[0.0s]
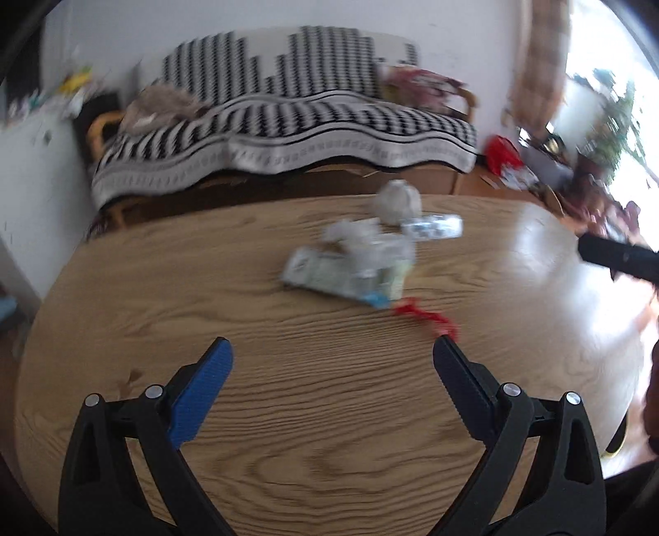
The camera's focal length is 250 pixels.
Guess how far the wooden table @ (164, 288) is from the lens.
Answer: 0.266 meters
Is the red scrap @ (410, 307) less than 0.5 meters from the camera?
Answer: Yep
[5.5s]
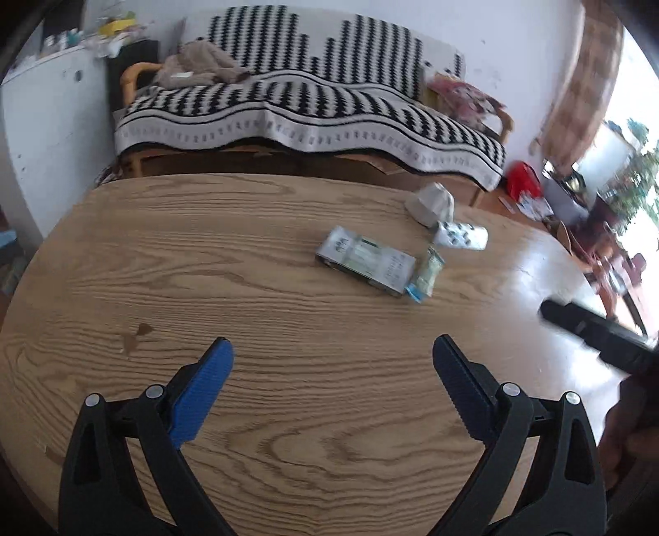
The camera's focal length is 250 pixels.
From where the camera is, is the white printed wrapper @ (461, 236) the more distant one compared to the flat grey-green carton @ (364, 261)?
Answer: Yep
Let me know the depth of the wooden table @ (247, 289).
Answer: 0.240 meters
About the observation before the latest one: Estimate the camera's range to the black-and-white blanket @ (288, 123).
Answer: 0.752 meters
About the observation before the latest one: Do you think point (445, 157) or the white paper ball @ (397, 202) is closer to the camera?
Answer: The white paper ball @ (397, 202)
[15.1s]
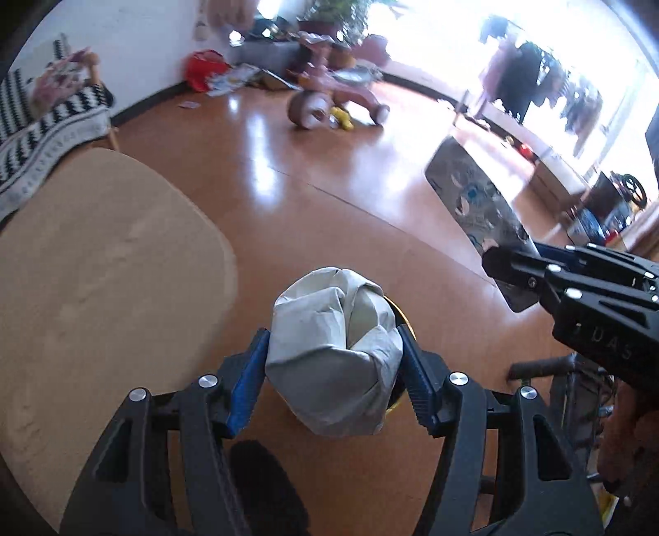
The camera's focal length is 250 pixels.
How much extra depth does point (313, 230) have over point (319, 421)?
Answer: 0.750 meters
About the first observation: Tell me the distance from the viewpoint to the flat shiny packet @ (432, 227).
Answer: 0.336 meters
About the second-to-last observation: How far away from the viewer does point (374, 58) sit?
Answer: 0.971 meters
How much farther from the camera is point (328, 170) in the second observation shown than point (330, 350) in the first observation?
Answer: 1.090 meters
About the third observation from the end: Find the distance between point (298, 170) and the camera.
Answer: 0.842 meters
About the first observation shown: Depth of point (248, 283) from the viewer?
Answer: 0.280 meters
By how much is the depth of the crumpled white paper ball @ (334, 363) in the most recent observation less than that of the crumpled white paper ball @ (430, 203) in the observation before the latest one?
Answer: 0.260 meters
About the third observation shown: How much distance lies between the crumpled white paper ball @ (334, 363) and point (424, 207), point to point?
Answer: 1.079 meters
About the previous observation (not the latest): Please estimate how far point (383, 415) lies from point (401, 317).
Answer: 0.104 meters
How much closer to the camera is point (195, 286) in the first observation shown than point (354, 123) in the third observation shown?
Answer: 1.112 meters
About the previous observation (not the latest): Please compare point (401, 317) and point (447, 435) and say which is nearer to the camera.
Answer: Point (447, 435)
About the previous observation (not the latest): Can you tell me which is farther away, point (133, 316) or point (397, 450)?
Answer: Point (133, 316)
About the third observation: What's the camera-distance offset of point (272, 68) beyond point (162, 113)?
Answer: 0.480 meters
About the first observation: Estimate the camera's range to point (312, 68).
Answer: 1.006 meters
